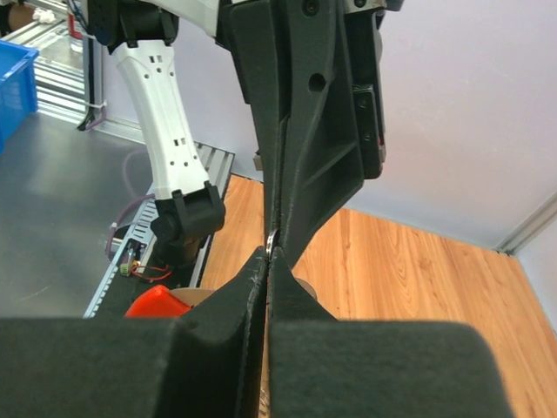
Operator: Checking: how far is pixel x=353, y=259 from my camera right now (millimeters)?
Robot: 720 mm.
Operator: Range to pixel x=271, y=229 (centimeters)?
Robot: 15.8 cm.
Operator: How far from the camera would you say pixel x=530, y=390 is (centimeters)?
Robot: 62.7 cm.
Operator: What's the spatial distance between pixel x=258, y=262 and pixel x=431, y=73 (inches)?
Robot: 26.7 in.
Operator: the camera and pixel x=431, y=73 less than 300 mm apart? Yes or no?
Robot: No.
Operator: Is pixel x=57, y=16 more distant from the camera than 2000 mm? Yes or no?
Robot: No.
